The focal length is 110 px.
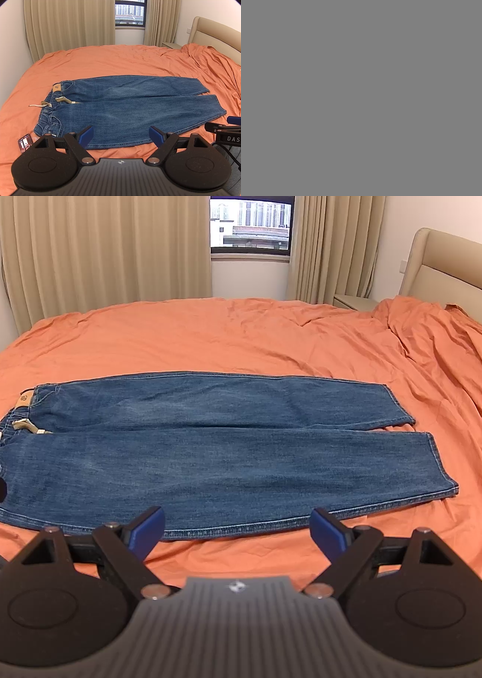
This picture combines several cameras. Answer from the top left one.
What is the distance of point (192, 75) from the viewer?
0.699 m

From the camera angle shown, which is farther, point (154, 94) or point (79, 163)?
point (154, 94)

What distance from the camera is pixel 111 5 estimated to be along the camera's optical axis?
3.649 feet

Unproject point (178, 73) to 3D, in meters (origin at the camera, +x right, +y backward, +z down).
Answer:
(0.394, -0.691, -0.189)

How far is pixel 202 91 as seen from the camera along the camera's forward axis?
1.877ft

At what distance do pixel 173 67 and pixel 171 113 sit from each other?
477mm

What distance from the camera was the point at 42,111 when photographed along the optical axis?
35.4 cm

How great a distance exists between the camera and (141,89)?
1.805 ft

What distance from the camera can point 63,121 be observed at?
1.155 ft

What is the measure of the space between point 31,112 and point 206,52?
1486 millimetres

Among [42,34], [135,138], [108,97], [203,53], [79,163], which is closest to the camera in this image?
[79,163]

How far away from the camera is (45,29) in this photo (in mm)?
1054

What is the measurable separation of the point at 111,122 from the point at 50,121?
22.3cm

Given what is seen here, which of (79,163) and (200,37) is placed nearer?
(79,163)

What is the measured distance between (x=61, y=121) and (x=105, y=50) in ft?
2.634

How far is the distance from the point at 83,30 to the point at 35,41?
74.7cm

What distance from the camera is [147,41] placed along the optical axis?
5.315 ft

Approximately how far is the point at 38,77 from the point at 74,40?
1.046 meters

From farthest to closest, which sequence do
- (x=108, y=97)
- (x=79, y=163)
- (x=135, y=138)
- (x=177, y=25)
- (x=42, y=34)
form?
(x=177, y=25)
(x=42, y=34)
(x=108, y=97)
(x=135, y=138)
(x=79, y=163)

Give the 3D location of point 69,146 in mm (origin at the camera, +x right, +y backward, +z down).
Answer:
(-39, -74, 34)

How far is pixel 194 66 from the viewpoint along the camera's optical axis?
78.8 cm

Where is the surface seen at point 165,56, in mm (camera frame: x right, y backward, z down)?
(401, -916, -415)

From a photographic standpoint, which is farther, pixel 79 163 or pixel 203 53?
pixel 203 53
